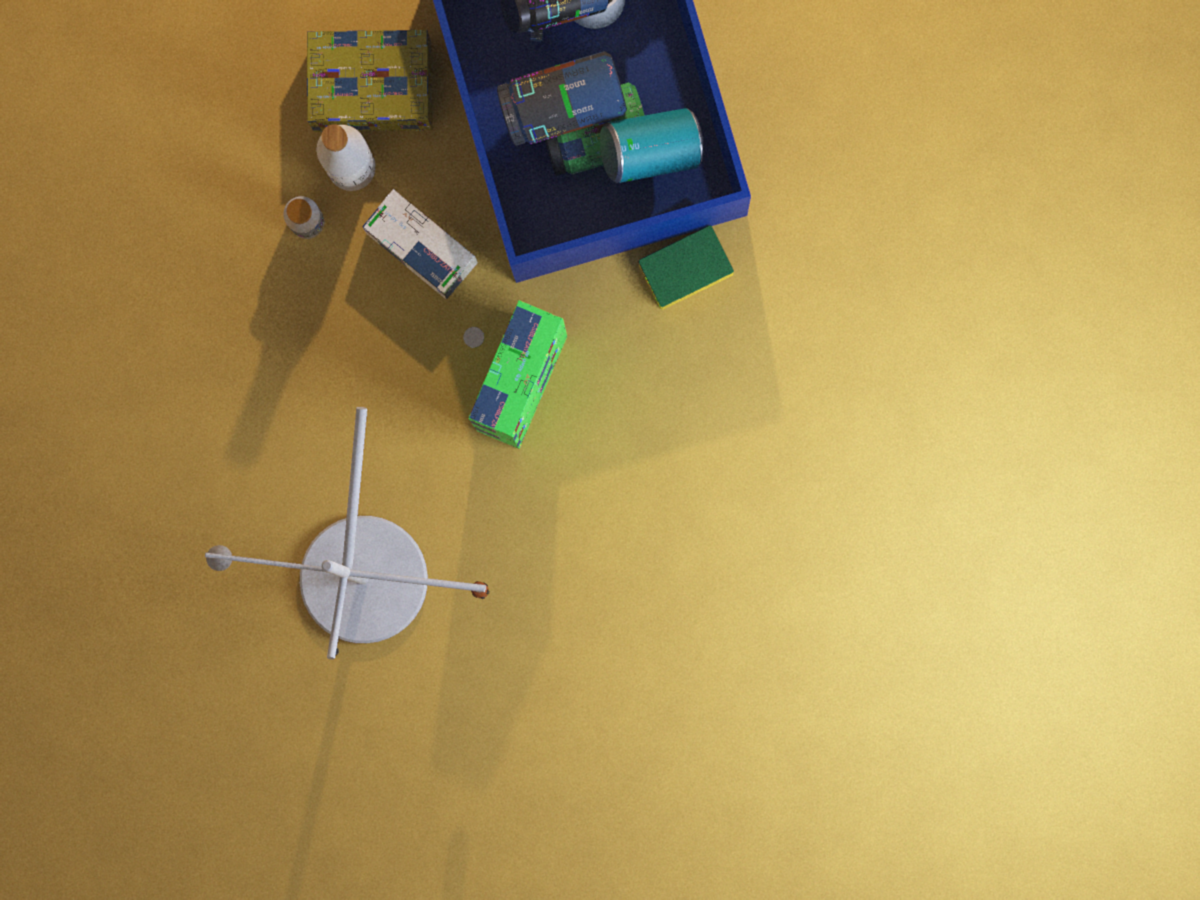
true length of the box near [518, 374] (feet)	0.5
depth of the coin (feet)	13.8
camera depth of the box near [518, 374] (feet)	13.1
